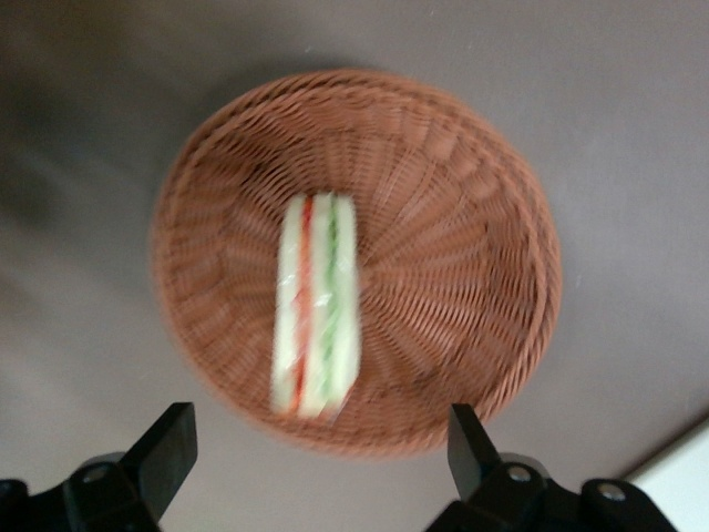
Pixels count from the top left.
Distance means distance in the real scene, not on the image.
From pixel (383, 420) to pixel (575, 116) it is 272 millimeters.
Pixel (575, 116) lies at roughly 292 millimeters from the camera.
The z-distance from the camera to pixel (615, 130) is 292 millimeters.
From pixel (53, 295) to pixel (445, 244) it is 369 millimeters.
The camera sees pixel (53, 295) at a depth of 408 millimeters.
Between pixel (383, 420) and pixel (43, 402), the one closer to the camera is pixel (383, 420).
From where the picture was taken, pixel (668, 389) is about 354 millimeters away.
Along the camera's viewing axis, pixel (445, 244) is 322 millimeters out.
